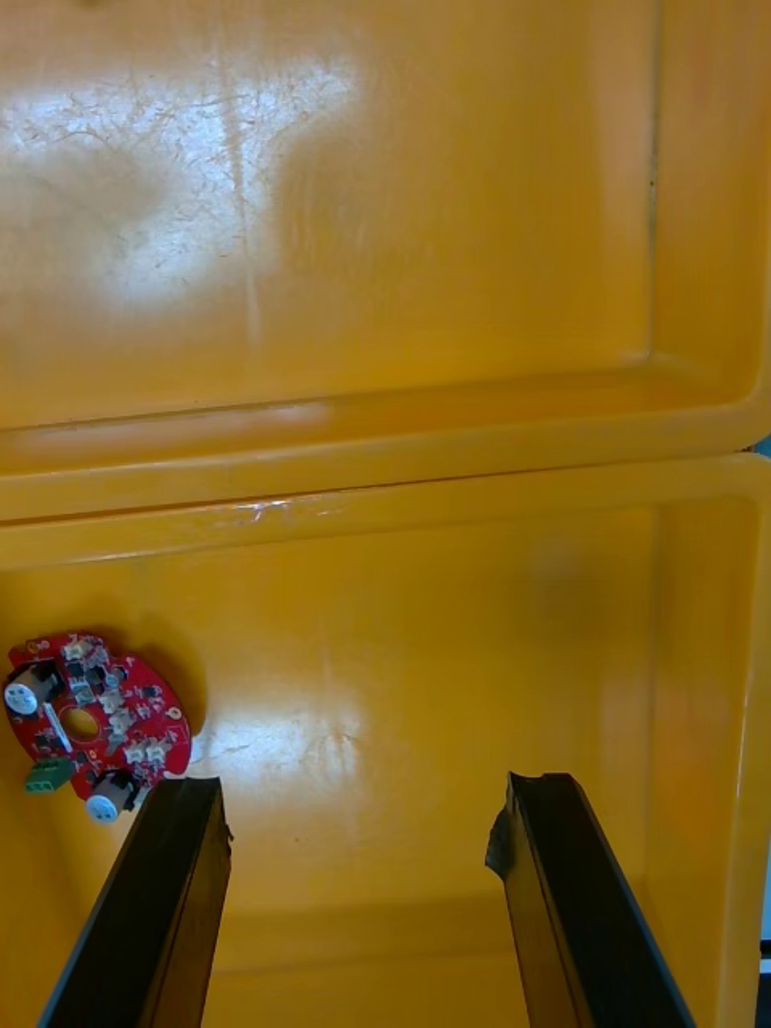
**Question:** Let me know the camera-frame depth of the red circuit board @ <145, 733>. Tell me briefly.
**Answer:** The depth of the red circuit board @ <145, 733> is 28.0 cm.

